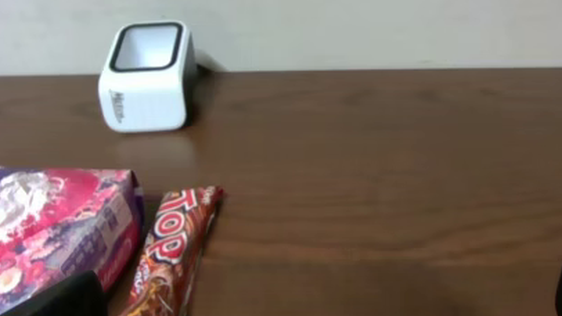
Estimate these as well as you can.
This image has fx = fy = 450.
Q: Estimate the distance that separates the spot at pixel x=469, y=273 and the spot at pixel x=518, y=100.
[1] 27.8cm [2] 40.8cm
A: [1]
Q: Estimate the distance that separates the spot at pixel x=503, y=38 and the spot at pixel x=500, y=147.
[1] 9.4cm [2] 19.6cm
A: [2]
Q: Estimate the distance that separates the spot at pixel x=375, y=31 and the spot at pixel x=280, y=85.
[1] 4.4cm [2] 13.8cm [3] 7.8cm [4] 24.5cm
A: [2]
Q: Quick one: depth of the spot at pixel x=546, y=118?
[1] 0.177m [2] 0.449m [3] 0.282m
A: [2]
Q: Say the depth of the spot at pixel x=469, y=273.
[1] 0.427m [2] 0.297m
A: [2]
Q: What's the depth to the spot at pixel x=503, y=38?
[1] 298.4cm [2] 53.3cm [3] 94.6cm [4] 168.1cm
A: [2]
